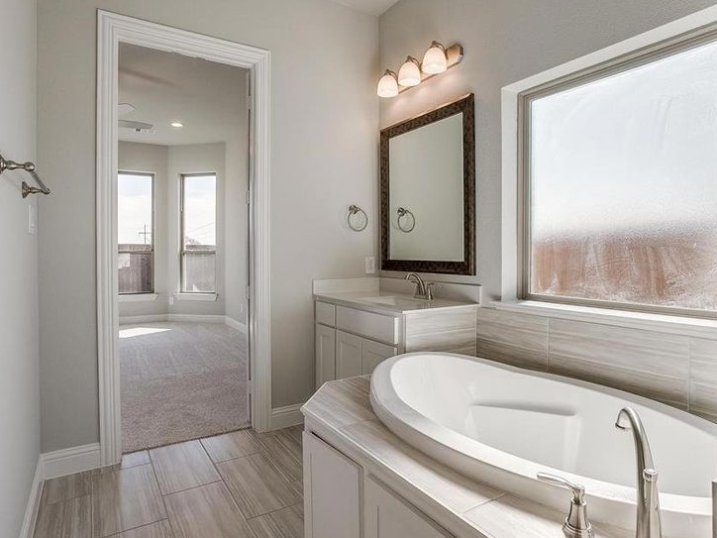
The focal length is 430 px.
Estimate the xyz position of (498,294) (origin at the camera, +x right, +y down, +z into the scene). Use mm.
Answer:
(738, 136, 2256)

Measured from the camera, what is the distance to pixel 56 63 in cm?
210

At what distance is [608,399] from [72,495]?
2315 millimetres

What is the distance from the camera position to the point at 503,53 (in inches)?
86.8

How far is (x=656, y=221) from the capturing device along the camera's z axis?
1.73 m

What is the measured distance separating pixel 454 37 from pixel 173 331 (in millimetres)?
4909

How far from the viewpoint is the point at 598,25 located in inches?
70.6

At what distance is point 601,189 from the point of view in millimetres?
1926

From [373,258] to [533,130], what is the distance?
4.40 feet

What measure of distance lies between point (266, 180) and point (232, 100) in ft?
8.07

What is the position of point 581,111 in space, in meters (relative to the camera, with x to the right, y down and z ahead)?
(1.05, -0.74, 2.02)

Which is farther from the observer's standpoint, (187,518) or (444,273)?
(444,273)

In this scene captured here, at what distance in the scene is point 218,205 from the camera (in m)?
6.27

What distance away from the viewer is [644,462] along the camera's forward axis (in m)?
0.83

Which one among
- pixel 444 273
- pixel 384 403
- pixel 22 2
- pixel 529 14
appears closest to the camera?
pixel 384 403

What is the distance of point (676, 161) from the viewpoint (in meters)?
1.66

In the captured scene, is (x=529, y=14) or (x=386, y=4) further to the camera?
(x=386, y=4)

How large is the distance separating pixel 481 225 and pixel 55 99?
7.38ft

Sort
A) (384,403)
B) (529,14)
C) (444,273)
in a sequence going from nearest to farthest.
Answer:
(384,403) < (529,14) < (444,273)

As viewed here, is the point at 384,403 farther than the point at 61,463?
No

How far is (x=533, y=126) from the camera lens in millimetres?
2253

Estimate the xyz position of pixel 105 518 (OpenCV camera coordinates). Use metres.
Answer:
(-1.06, 1.05, 1.79)

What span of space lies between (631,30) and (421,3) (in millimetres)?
1436
